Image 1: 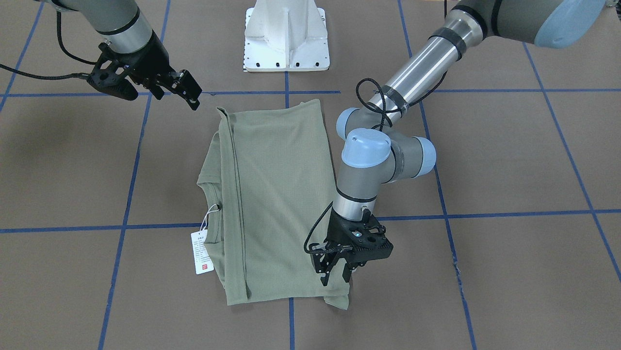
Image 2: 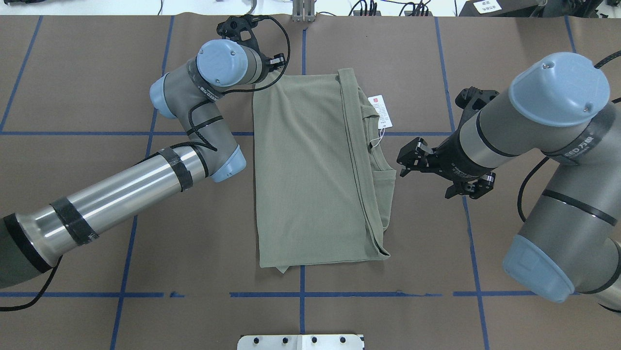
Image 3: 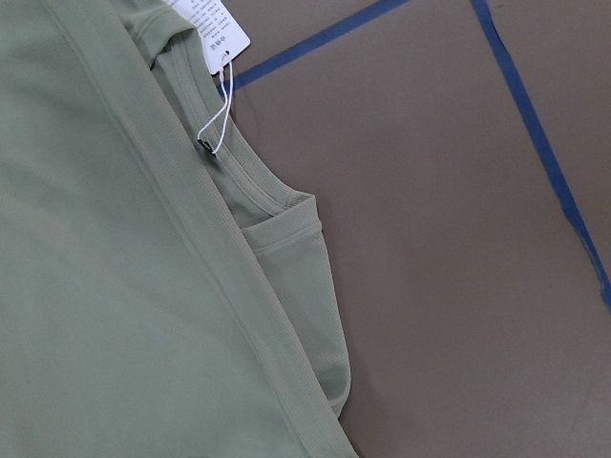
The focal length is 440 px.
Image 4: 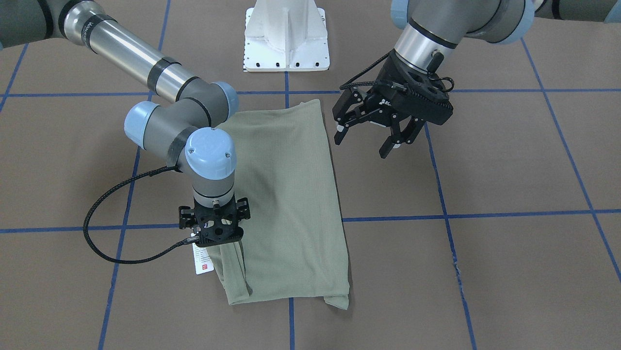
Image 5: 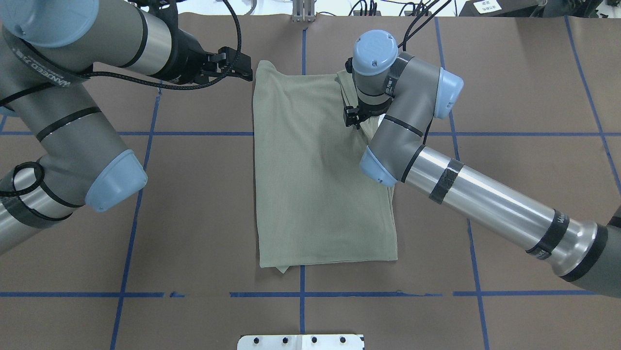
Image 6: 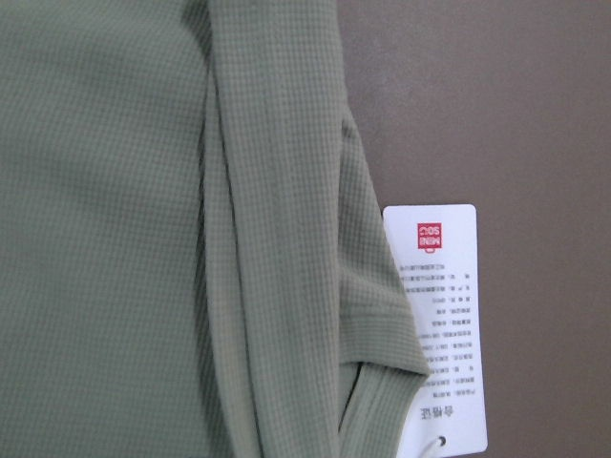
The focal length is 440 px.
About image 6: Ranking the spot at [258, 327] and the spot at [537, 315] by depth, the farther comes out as the spot at [537, 315].
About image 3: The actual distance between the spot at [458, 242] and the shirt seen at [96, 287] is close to 11.4 inches.
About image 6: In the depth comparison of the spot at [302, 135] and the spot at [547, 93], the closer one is the spot at [302, 135].
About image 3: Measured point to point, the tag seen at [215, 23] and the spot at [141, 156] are 4.7 inches apart.
